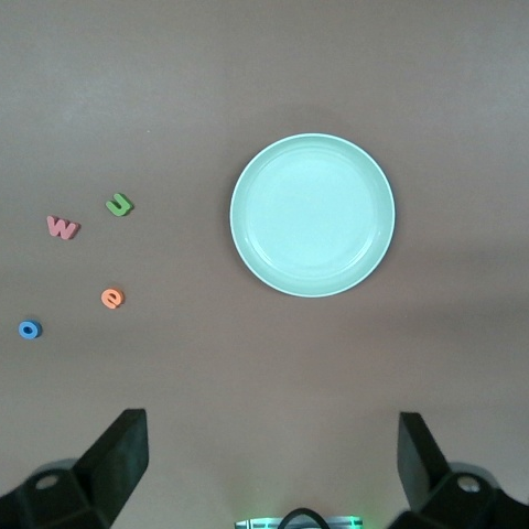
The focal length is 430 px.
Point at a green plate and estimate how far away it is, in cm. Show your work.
Location: (312, 215)
Edges: (229, 215), (395, 215)
Span in pixels = 395 - 229 = 166 px
Physical span ≈ 20.0 cm
Distance = focal length * physical span / span in pixels = 430 * 20.0 / 166 = 51.8 cm
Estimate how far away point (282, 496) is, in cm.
64.3
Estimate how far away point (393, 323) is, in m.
0.57
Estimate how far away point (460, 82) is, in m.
0.50
